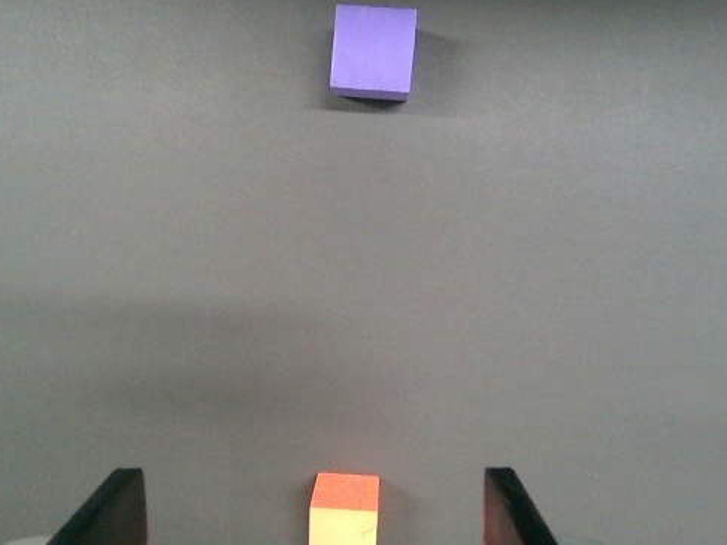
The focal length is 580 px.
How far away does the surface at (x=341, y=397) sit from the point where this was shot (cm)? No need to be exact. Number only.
55
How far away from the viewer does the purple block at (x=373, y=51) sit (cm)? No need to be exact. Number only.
44
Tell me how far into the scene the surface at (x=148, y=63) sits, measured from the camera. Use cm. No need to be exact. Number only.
50
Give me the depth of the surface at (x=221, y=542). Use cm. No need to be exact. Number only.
58
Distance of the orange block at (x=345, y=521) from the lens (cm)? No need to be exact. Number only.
51
